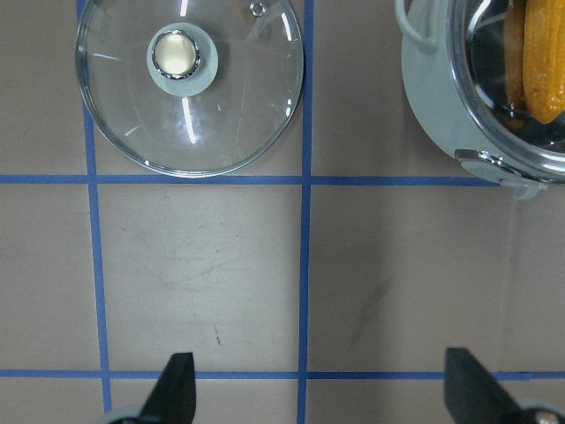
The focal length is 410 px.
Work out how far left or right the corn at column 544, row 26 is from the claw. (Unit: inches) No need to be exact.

right 9 in

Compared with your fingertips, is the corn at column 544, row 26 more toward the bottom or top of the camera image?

top

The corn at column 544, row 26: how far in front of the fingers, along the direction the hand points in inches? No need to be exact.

9 in

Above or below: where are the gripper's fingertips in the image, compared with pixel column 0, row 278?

below

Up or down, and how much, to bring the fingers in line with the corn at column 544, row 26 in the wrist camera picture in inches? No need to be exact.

up 8 in

